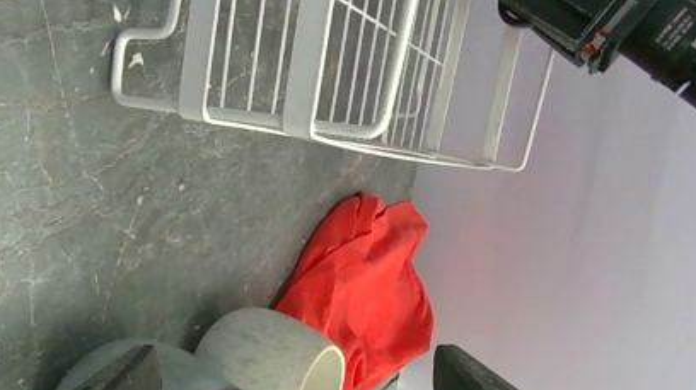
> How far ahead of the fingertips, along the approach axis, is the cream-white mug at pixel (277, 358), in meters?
Something like 0.134 m.
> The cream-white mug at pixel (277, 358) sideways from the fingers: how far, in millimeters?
Something like 13 mm to the left.
